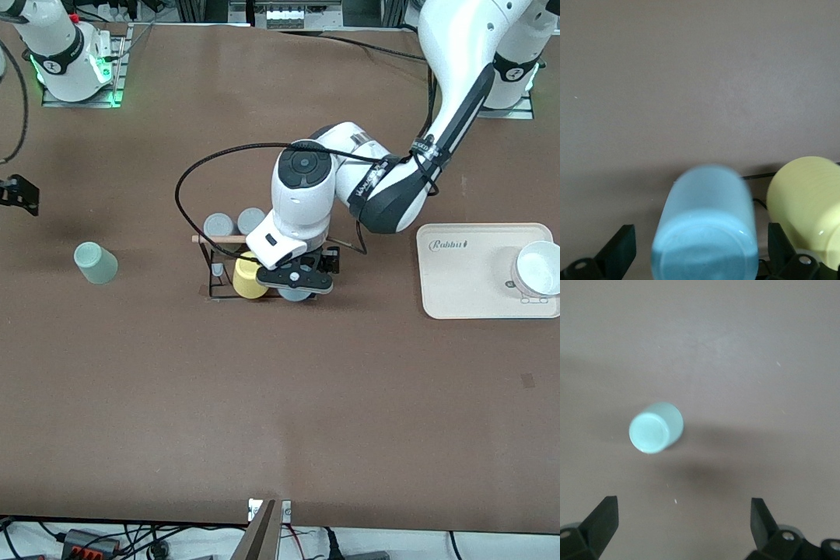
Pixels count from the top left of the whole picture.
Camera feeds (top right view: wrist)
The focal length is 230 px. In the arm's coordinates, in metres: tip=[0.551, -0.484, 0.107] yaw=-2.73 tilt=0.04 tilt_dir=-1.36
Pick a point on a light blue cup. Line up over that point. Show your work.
Light blue cup: at (704, 224)
Where the gripper would land: (702, 227)
Gap right in the picture ≈ 0.004 m
Gap up in the picture ≈ 0.018 m
Picture right, in the arm's axes = (cos(yaw), sin(yaw)) = (cos(-2.73), sin(-2.73)) = (-0.916, -0.400)
Picture up, in the arm's axes = (-sin(yaw), cos(yaw)) = (0.400, -0.916)
Move = gap right × picture right + gap up × picture up = 0.004 × (-0.916, -0.400) + 0.018 × (0.400, -0.916) = (0.004, -0.018) m
New position = tip + move = (0.551, -0.484) + (0.004, -0.018) = (0.555, -0.502) m
Distance to move = √(0.004² + (-0.018)²) = 0.018 m
Lined up already (within 0.02 m)? 0.018 < 0.02, so yes
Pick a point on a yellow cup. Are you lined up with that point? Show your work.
Yellow cup: at (832, 210)
Where the gripper would land: (702, 227)
Gap right in the picture ≈ 0.075 m
Gap up in the picture ≈ 0.024 m
Picture right, in the arm's axes = (cos(yaw), sin(yaw)) = (cos(-2.73), sin(-2.73)) = (-0.916, -0.400)
Picture up, in the arm's axes = (-sin(yaw), cos(yaw)) = (0.400, -0.916)
Move = gap right × picture right + gap up × picture up = 0.075 × (-0.916, -0.400) + 0.024 × (0.400, -0.916) = (-0.059, -0.052) m
New position = tip + move = (0.551, -0.484) + (-0.059, -0.052) = (0.492, -0.536) m
Distance to move = √((-0.059)² + (-0.052)²) = 0.079 m
Lined up (within 0.02 m)? 0.079 ≥ 0.02, so no
